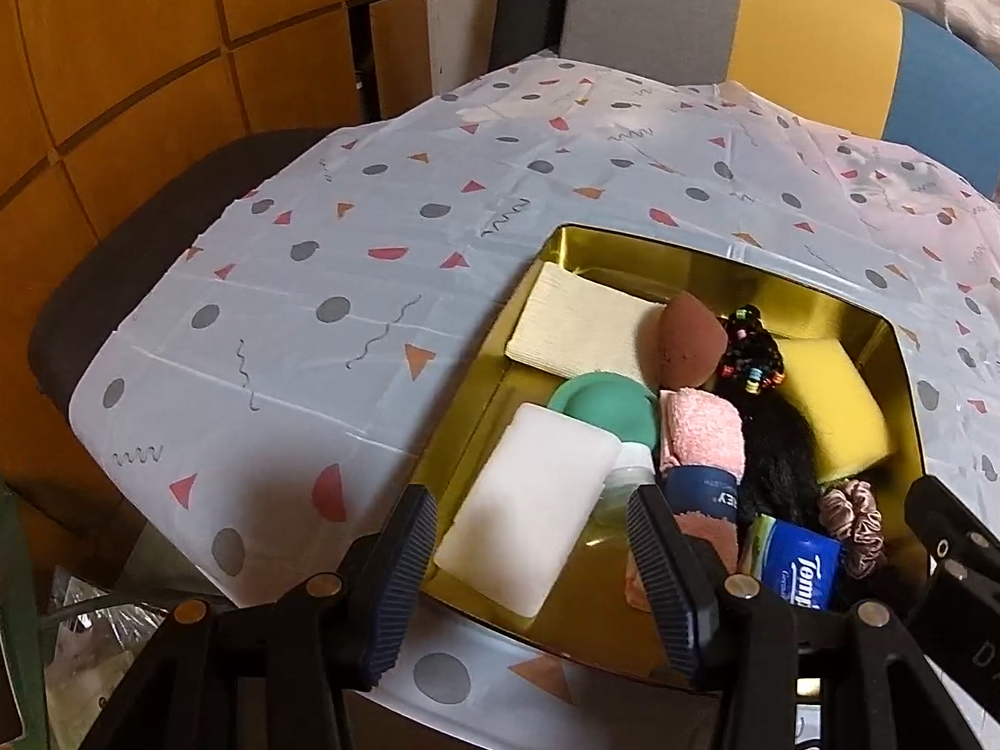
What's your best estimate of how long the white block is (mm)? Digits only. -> 97
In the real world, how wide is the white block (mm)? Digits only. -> 59
